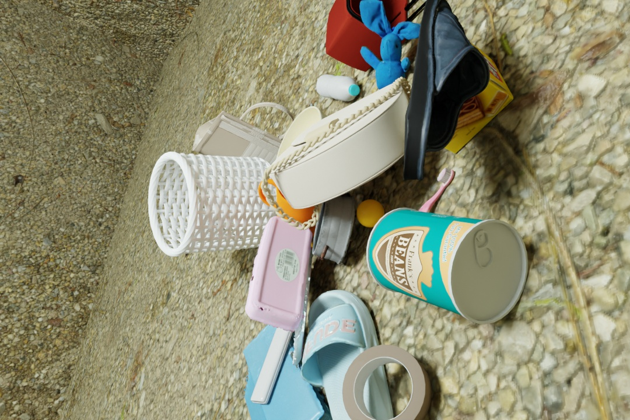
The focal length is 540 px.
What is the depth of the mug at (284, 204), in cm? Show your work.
Edges: (258, 191), (315, 227)
Actual size: about 11.0 cm
Apparent size = sqrt((315 - 258)^2 + (227 - 191)^2) = 67 px
Distance = focal length * actual size / apparent size = 540 * 11.0 / 67 = 88.7 cm
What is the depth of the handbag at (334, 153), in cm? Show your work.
Edges: (265, 198), (411, 86)
Actual size: about 25.4 cm
Apparent size = sqrt((411 - 265)^2 + (198 - 86)^2) = 184 px
Distance = focal length * actual size / apparent size = 540 * 25.4 / 184 = 74.5 cm
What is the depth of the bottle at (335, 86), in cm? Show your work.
Edges: (315, 84), (360, 90)
Actual size: about 8.3 cm
Apparent size = sqrt((360 - 315)^2 + (90 - 84)^2) = 45 px
Distance = focal length * actual size / apparent size = 540 * 8.3 / 45 = 99.6 cm
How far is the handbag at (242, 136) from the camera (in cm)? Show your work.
Edges: (196, 130), (281, 141)
Actual size: about 17.3 cm
Apparent size = sqrt((281 - 196)^2 + (141 - 130)^2) = 86 px
Distance = focal length * actual size / apparent size = 540 * 17.3 / 86 = 108.6 cm
